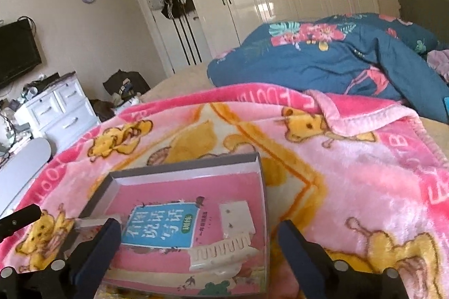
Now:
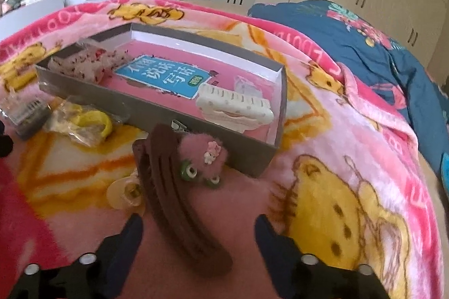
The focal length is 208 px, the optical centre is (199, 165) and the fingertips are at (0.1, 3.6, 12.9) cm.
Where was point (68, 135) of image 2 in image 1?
out of view
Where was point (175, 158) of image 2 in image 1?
out of view
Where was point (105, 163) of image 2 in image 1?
out of view
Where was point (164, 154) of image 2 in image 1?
out of view
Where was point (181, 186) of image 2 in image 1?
out of view
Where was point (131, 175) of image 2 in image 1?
out of view
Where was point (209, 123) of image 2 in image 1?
[205, 293]
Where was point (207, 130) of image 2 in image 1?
out of view
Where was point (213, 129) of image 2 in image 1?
[209, 298]
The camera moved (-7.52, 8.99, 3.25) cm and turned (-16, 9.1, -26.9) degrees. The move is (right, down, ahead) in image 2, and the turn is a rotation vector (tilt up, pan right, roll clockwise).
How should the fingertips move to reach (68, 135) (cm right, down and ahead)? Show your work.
In image 1: out of view, so can't triangulate
Depth by eye ≈ 16.3 cm
Right of the camera ≈ -12.1 cm
Down from the camera ≈ -2.8 cm
Offset = (right, down, depth) - fingertips = (-12.1, -2.8, 16.3) - (0.1, 3.6, 12.9) = (-12.2, -6.4, 3.4) cm
Would closing now pinch that exact spot? no
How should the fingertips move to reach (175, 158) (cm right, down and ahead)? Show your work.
In image 1: out of view, so can't triangulate
Depth by eye ≈ 14.5 cm
Right of the camera = (x - centre x) × depth / focal length = (175 - 199) × 14.5 / 208 = -1.7 cm
Down from the camera = (y - centre y) × depth / focal length = (158 - 165) × 14.5 / 208 = -0.5 cm
Offset = (right, down, depth) - fingertips = (-1.7, -0.5, 14.5) - (0.1, 3.6, 12.9) = (-1.8, -4.1, 1.6) cm
Would closing now pinch that exact spot? no
